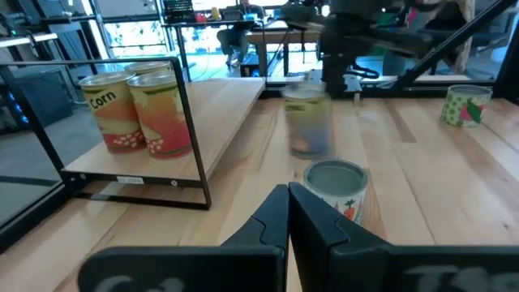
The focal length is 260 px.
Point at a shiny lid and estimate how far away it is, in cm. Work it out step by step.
Position in the image: (107, 78)
Edge pixels: (78, 82), (134, 75)
Size in the image = sqrt((134 - 78)^2 + (82 - 75)^2) = 56 px
Physical size ≈ 6.8 cm
Distance from the camera = focal length * physical size / size in the image = 260 * 6.8 / 56 = 31.6 cm
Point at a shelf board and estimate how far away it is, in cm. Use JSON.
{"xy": [222, 97], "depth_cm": 54.8}
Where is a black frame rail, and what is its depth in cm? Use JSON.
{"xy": [76, 179], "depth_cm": 36.0}
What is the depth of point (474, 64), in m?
3.189
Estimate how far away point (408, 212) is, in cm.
29.8
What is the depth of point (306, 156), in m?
0.409
